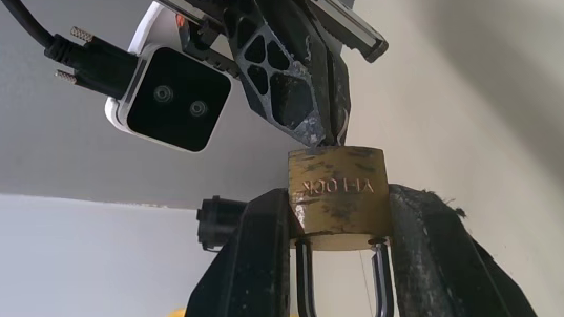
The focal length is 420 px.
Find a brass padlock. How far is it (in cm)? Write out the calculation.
Pixel: (338, 186)
Opposite edges: (296, 253), (386, 248)
Apparent span = √((386 − 296)² + (253 − 248)²) = 90 px
Actual span ≈ 2.1 cm
Distance from the camera = focal length × actual span / apparent span = 420 × 2.1 / 90 = 9.8 cm
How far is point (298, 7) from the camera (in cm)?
13.4
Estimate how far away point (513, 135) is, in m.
0.213
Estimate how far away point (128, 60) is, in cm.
17.5
